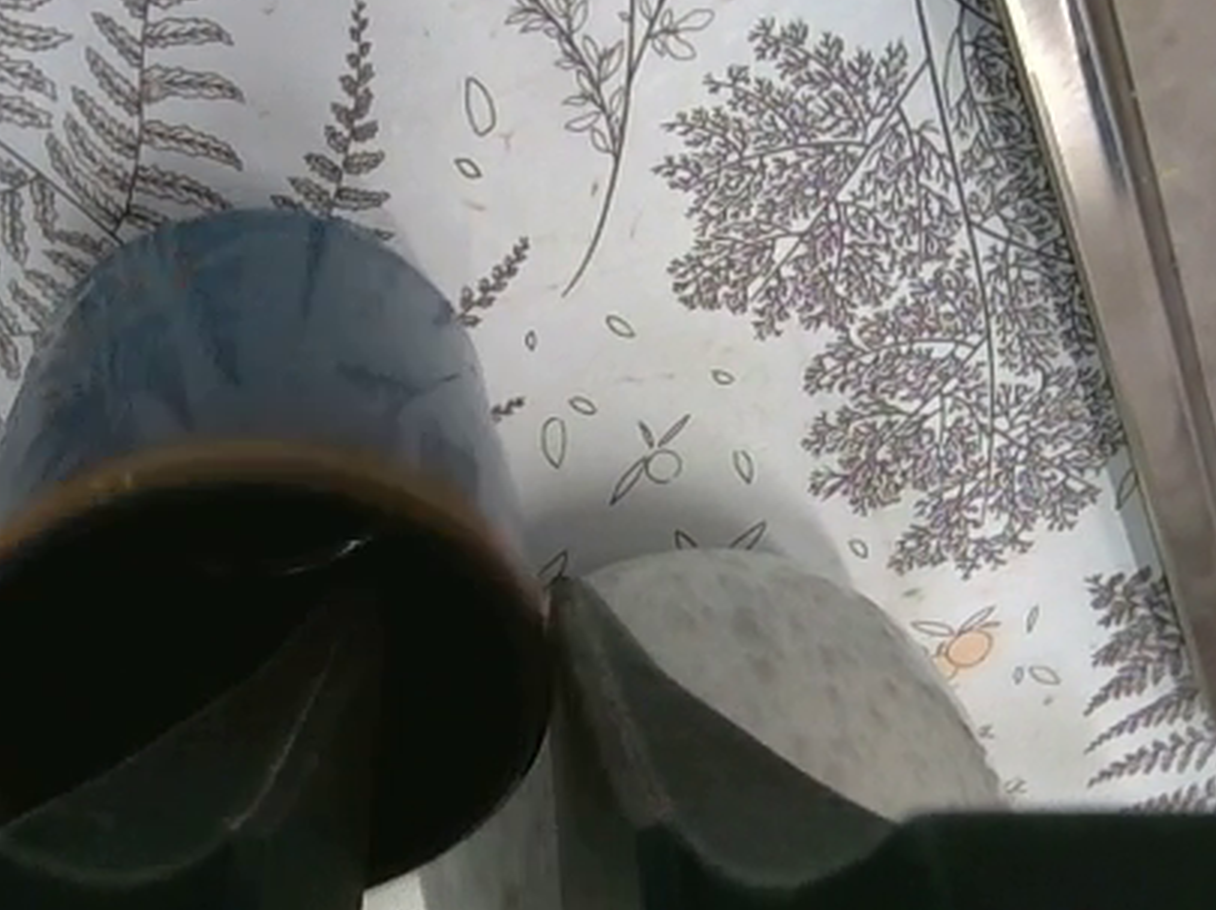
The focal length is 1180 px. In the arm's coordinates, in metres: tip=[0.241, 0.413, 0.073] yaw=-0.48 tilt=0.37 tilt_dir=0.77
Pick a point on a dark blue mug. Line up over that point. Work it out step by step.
Dark blue mug: at (250, 415)
Where the gripper would land: (464, 597)
Gap right in the image ≈ -0.022 m
Gap up in the image ≈ 0.039 m
Image right, in the arm's axes = (cos(yaw), sin(yaw)) = (cos(-0.48), sin(-0.48)) = (0.887, -0.462)
Image up, in the arm's axes = (-sin(yaw), cos(yaw)) = (0.462, 0.887)
Move = gap right * image right + gap up * image up = -0.022 * (0.887, -0.462) + 0.039 * (0.462, 0.887) = (-0.001, 0.045) m
Target = tip + move = (0.241, 0.413) + (-0.001, 0.045) = (0.240, 0.458) m
Distance to move = sqrt((-0.001)^2 + 0.045^2) = 0.045 m
Lined up to begin with (within 0.02 m)? 0.045 >= 0.02, so no
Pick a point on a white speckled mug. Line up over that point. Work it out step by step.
White speckled mug: at (791, 656)
Where the gripper would land: (464, 597)
Gap right in the image ≈ 0.049 m
Gap up in the image ≈ -0.021 m
Image right, in the arm's axes = (cos(yaw), sin(yaw)) = (cos(-0.48), sin(-0.48)) = (0.887, -0.462)
Image up, in the arm's axes = (-sin(yaw), cos(yaw)) = (0.462, 0.887)
Move = gap right * image right + gap up * image up = 0.049 * (0.887, -0.462) + (-0.021) * (0.462, 0.887) = (0.034, -0.041) m
Target = tip + move = (0.241, 0.413) + (0.034, -0.041) = (0.275, 0.372) m
Distance to move = sqrt(0.034^2 + (-0.041)^2) = 0.053 m
Lined up to begin with (within 0.02 m)? 0.053 >= 0.02, so no
